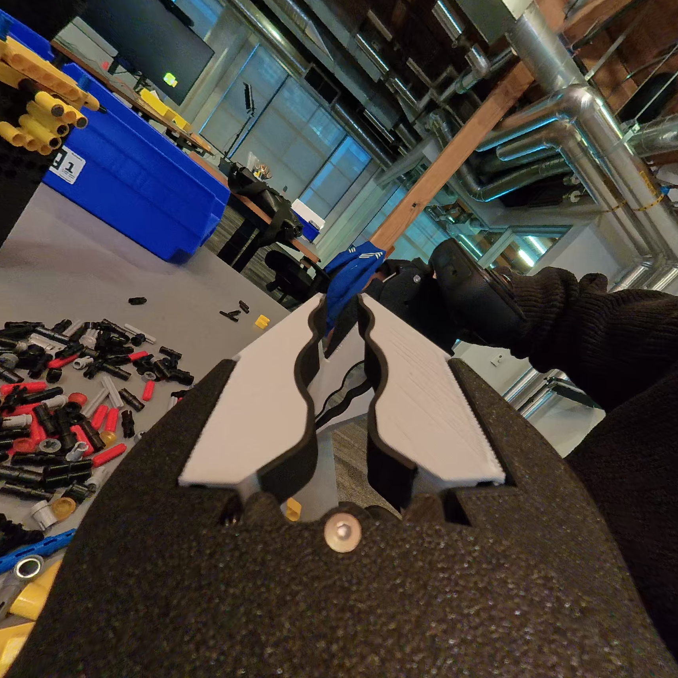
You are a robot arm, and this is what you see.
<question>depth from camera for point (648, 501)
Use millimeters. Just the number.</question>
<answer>229</answer>
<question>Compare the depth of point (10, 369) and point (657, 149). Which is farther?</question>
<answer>point (657, 149)</answer>
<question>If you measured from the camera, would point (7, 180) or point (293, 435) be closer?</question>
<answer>point (293, 435)</answer>
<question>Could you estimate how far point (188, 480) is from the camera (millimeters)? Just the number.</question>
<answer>65</answer>
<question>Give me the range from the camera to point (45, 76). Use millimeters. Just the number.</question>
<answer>157</answer>
